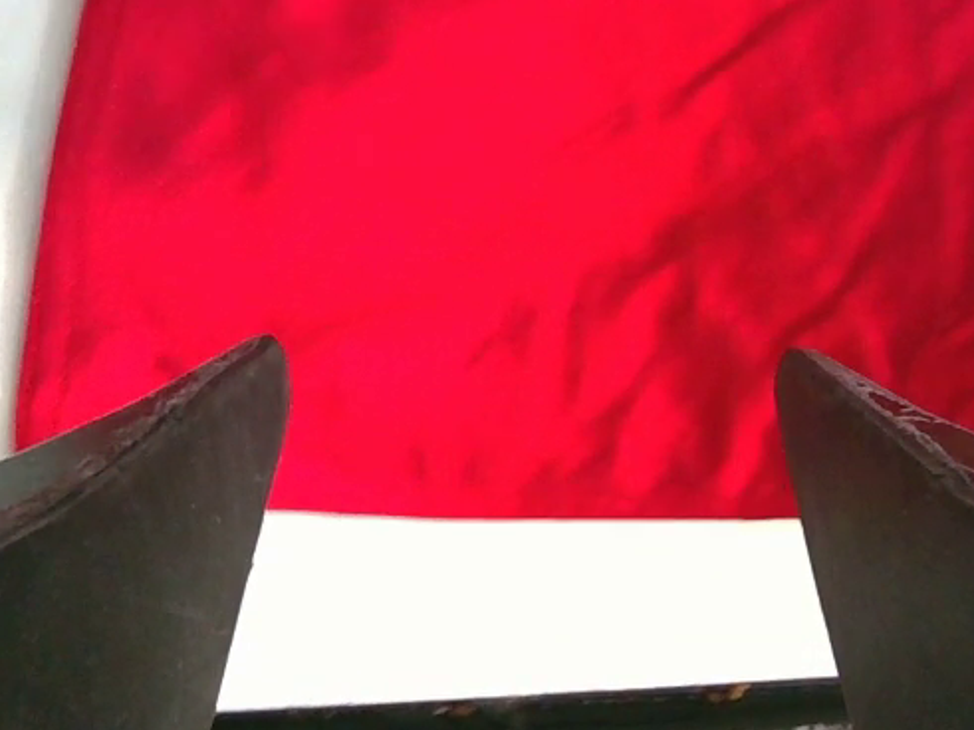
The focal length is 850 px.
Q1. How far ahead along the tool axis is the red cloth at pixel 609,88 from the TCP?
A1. About 0.092 metres, forward only.

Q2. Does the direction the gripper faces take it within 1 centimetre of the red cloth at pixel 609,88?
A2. No.

